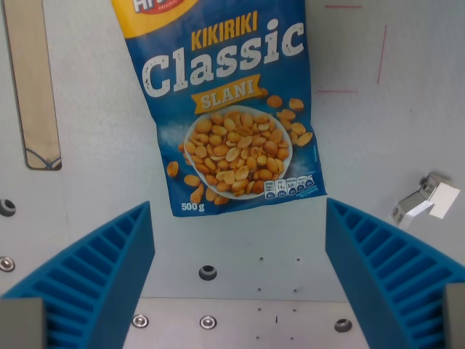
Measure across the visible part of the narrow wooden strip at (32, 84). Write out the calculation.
True size ≈ 3.6 cm
Opposite edges: (15, 87), (52, 82)
Apparent size = √((52 − 15)² + (87 − 82)²) = 37 px
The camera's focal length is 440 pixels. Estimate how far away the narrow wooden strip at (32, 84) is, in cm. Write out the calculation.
Depth = focal length × true size / apparent size = 440 × 3.6 / 37 = 42.8 cm
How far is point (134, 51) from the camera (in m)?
0.366
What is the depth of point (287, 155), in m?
0.415
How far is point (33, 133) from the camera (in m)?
0.443
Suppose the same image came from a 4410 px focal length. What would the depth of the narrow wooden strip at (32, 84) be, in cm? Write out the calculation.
Depth = focal length × true size / apparent size = 4410 × 3.6 / 37 = 429.1 cm
